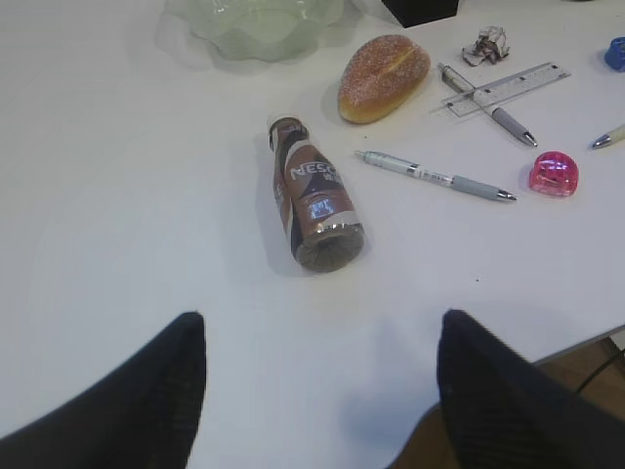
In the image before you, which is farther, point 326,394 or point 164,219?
point 164,219

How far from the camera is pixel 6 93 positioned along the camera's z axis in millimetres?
553

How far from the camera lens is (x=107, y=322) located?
0.371 meters

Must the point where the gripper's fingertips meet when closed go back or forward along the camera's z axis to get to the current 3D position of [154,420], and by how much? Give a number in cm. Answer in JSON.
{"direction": "back", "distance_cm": 3.3}

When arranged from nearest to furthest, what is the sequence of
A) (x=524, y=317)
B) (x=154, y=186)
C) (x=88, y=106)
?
(x=524, y=317) → (x=154, y=186) → (x=88, y=106)

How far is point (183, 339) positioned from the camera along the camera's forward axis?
0.102 metres

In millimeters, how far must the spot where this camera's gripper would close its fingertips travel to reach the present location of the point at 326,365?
233

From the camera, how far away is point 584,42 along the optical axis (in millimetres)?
554

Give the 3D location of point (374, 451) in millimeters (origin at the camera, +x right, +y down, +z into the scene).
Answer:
(39, 148, 308)

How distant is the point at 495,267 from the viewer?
1.257ft

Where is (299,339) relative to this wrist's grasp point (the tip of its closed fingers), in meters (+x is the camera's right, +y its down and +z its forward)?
(-0.013, 0.057, 0.234)

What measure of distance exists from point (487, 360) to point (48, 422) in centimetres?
7.6

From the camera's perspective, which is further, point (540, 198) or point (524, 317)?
point (540, 198)

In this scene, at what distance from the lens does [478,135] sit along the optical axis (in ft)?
1.553

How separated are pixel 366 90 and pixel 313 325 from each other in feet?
0.763

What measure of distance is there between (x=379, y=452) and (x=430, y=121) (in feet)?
1.037

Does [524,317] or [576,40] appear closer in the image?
[524,317]

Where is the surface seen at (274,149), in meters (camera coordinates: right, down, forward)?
(-0.034, -0.062, 0.428)

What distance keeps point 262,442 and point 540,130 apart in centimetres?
37.9

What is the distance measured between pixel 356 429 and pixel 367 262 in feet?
0.420

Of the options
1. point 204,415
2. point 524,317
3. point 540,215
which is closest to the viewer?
point 204,415

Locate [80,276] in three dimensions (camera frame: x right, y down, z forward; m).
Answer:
(-0.191, 0.047, 0.398)

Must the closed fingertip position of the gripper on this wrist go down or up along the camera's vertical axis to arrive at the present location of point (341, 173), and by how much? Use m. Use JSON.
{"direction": "up", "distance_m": 0.074}

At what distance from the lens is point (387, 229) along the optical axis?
1.346ft

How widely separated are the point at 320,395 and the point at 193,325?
9.59 inches

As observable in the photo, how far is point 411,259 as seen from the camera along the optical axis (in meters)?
0.391

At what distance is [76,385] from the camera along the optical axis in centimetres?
34.3
